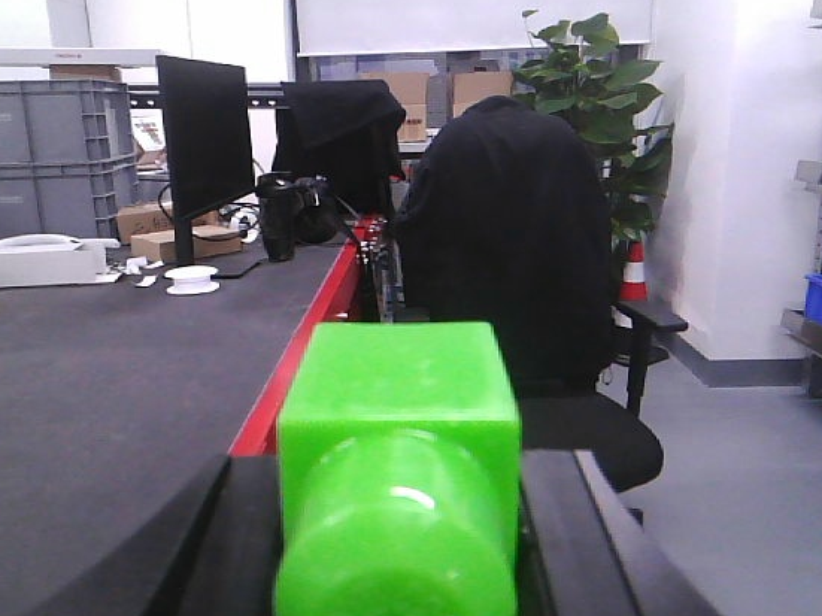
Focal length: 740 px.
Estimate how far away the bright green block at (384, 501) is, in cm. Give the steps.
Physical size ≈ 2.9 cm
Edges: (280, 499), (519, 505)
Apparent size = √((519 − 280)² + (505 − 499)²) = 239 px
Distance from the camera = focal length × physical size / apparent size = 740 × 2.9 / 239 = 9.0 cm
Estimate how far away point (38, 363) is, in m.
1.162
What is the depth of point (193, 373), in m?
1.075
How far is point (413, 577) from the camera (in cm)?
7.8
